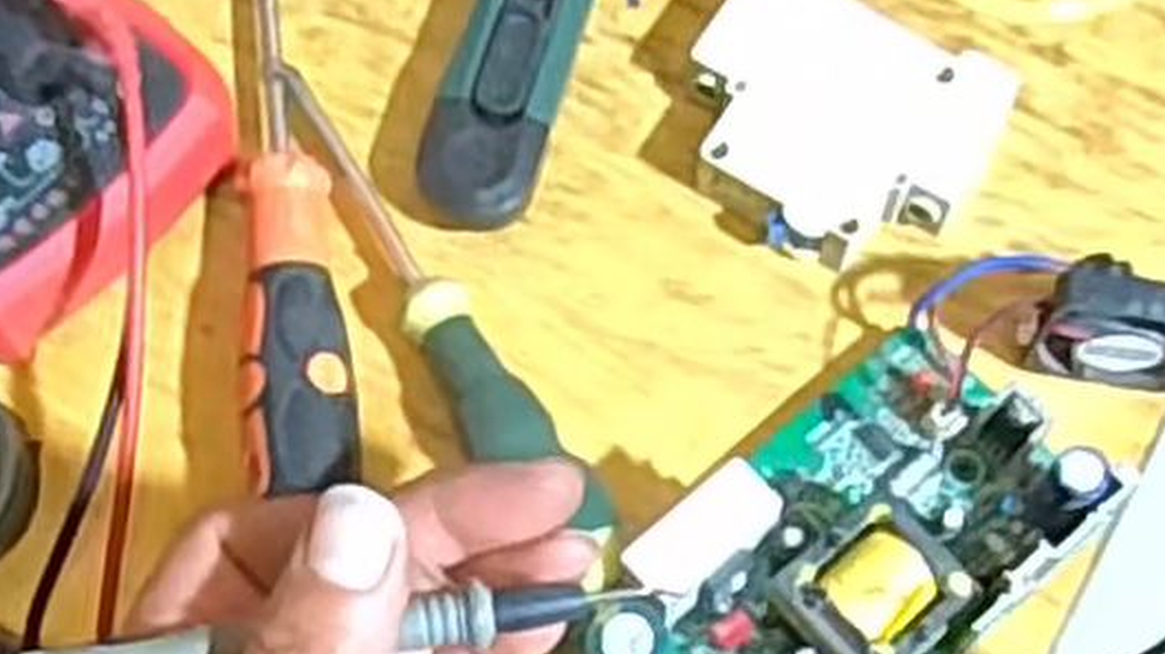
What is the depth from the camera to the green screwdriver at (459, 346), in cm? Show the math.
Opposite edges: (275, 72), (613, 541)
Physical span across the view: about 13.9 cm
Apparent span = sqrt((613 - 275)^2 + (541 - 72)^2) = 578 px
Focal length: about 1630 px
Distance = focal length * physical span / apparent span = 1630 * 13.9 / 578 = 39.2 cm
